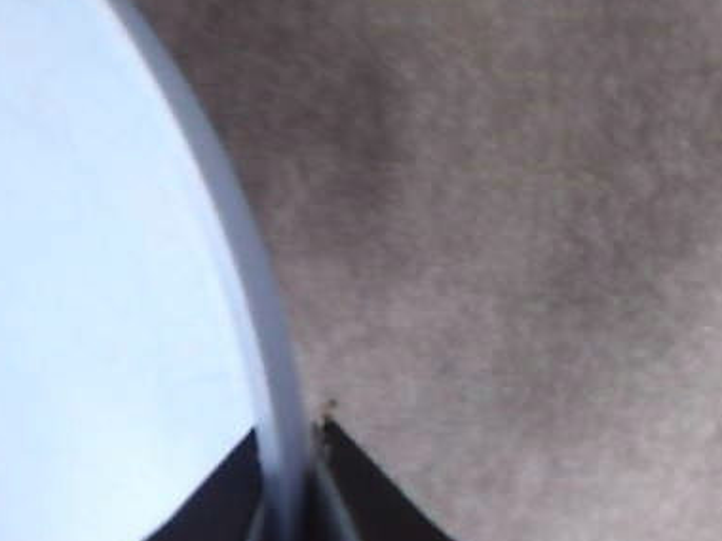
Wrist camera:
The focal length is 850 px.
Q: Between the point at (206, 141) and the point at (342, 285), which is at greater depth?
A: point at (342, 285)
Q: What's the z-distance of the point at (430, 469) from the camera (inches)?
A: 9.3
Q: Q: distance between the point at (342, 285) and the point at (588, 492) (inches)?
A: 3.4
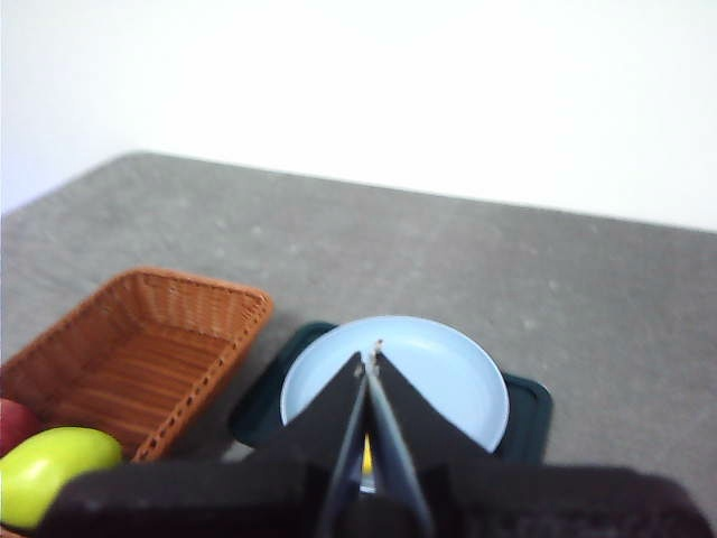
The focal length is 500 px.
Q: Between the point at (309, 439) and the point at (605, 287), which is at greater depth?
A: point at (605, 287)
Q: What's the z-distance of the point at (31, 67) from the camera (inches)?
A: 38.6
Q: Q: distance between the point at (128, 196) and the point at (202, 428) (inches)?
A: 20.8
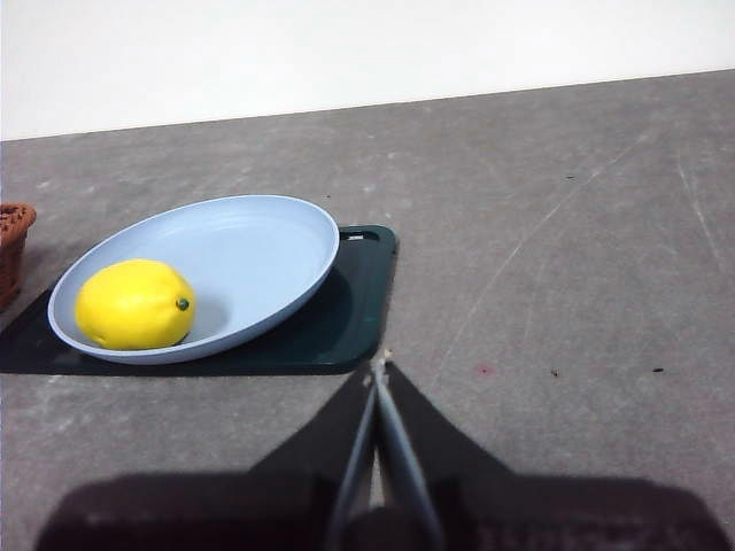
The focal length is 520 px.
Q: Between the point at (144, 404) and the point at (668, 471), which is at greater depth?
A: point at (144, 404)
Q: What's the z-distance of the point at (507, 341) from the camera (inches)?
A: 12.1
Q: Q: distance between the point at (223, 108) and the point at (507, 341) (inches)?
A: 23.6
